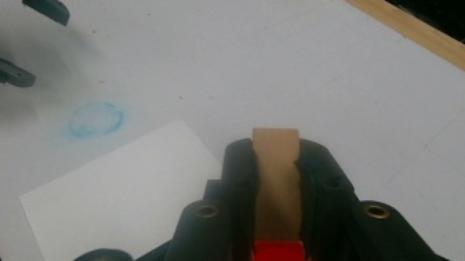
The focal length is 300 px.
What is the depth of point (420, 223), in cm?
24.8
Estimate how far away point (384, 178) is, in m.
0.270
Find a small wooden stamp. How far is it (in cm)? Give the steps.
Position in the image: (275, 171)
Edges: (275, 128), (277, 240)
Size in the image = √((277 - 275)² + (240 - 128)²) = 112 px
True size ≈ 3.8 cm
Distance = focal length · true size / size in the image = 300 · 3.8 / 112 = 10.2 cm
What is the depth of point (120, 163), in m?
0.256
